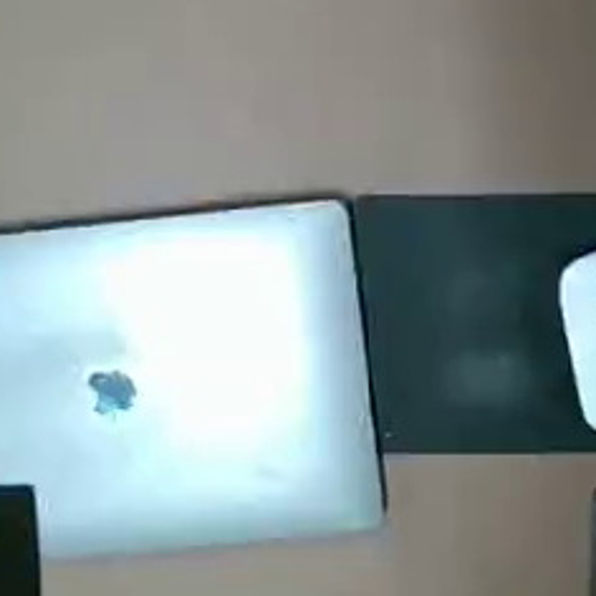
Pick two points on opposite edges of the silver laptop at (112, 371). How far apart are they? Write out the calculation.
Physical size ≈ 20.7 cm
Opposite edges: (97, 226), (131, 550)
Apparent size = √((131 − 97)² + (550 − 226)²) = 326 px
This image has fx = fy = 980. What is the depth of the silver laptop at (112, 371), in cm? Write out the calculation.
Depth = focal length × physical size ÷ apparent size = 980 × 20.7 ÷ 326 = 62.2 cm
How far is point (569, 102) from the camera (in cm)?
56.6
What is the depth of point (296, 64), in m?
0.564
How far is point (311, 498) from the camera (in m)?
0.604
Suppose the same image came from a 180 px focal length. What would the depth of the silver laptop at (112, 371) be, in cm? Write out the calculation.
Depth = focal length × physical size ÷ apparent size = 180 × 20.7 ÷ 326 = 11.4 cm
